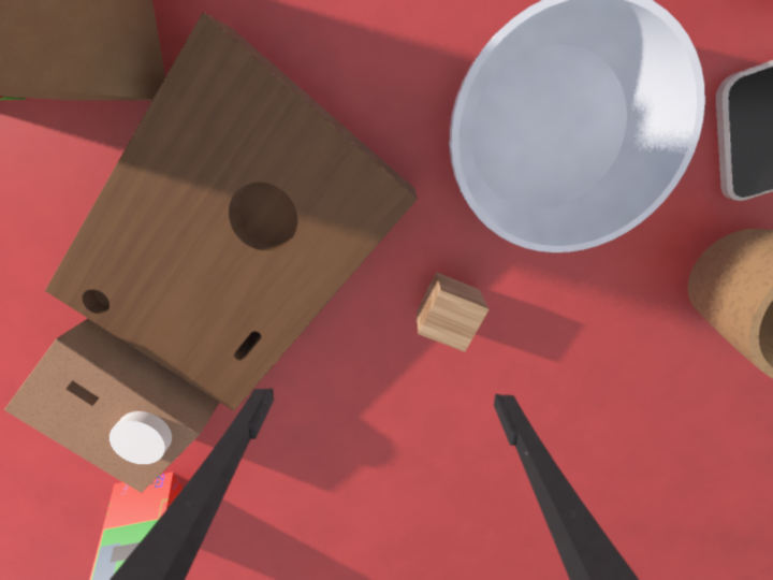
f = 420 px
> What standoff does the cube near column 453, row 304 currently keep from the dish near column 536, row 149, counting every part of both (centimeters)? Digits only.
4
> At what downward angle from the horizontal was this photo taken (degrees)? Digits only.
68
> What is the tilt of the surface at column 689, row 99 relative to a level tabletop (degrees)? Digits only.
89
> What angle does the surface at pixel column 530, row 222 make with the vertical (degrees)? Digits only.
27
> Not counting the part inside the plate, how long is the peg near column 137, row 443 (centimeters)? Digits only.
1
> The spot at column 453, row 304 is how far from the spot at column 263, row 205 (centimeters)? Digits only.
13
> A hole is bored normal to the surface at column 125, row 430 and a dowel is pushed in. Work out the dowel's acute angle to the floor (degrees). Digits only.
90
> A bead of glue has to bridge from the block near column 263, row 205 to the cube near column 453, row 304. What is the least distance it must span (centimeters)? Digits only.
5
